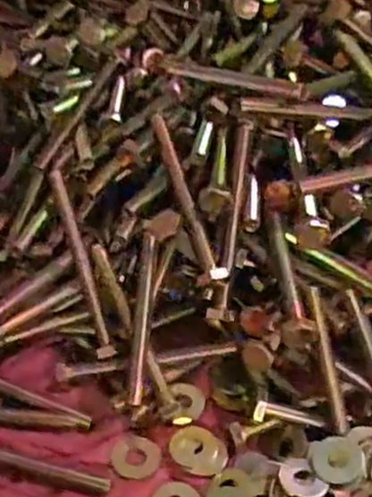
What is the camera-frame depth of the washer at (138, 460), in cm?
35.6
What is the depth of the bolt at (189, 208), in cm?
38.5
